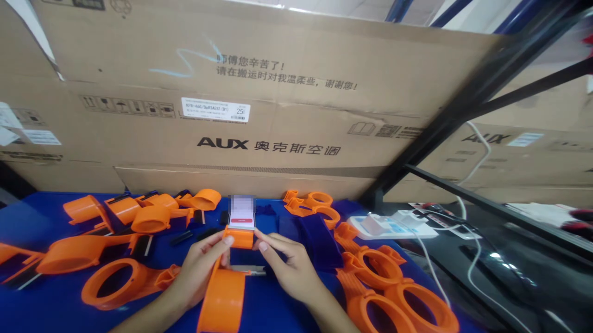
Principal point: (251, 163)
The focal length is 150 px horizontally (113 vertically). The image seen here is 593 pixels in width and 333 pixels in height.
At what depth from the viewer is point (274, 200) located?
0.510m

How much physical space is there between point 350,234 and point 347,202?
212 mm

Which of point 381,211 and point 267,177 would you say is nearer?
point 267,177

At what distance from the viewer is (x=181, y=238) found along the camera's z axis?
36.1cm

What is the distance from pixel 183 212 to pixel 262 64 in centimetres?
50.2

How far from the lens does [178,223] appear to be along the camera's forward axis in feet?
1.322

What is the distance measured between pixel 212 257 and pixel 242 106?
375mm

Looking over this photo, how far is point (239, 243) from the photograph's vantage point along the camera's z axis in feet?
0.906

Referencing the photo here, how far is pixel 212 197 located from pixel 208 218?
0.257 feet

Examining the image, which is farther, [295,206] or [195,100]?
[295,206]

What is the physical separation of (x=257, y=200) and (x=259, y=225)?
0.105m

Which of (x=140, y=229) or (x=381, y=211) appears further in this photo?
(x=381, y=211)

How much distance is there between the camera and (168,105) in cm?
31.5

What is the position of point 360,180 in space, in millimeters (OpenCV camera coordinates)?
(374, 79, 508)

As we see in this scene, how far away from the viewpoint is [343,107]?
0.333 meters

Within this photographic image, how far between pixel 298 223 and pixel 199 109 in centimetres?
47.5

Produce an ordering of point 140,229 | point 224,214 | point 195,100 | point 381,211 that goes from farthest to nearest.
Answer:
point 381,211 → point 224,214 → point 140,229 → point 195,100

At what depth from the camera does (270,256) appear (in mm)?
245

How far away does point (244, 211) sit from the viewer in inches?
18.17

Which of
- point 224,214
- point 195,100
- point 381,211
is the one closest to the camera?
point 195,100

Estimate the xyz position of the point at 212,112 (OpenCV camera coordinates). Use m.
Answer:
(-0.087, -0.150, 0.328)

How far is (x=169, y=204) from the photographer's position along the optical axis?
40.7 centimetres

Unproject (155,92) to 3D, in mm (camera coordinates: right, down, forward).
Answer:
(-193, -189, 299)
